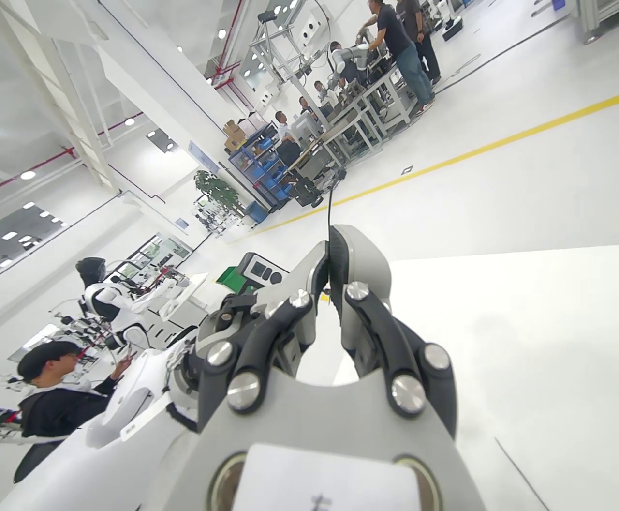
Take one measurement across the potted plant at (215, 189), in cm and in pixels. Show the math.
Actual size ≈ 131.1 cm
Endpoints: (194, 176), (243, 208)
Size in the image = √((243 - 194)² + (208 - 176)²) = 59 px
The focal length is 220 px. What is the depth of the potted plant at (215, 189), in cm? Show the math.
Depth = focal length · actual size / size in the image = 220 · 131.1 / 59 = 488.8 cm
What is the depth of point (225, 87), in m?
6.274
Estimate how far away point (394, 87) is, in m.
3.303
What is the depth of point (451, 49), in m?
4.576
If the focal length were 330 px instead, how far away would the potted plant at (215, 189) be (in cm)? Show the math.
Depth = focal length · actual size / size in the image = 330 · 131.1 / 59 = 733.3 cm
